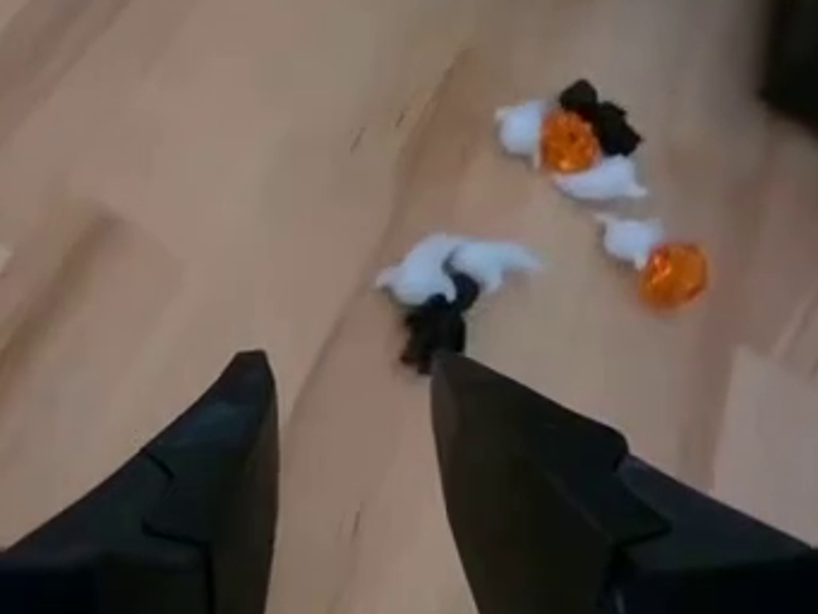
Let's figure out how wide the orange pumpkin @ (672, 277) is. In millimetres, please.
24 millimetres
depth of the orange pumpkin @ (672, 277)
In millimetres, please.
279 millimetres
How far is it from the white ghost @ (610, 181) over to the orange pumpkin @ (672, 277)? In millimetres, please.
42 millimetres
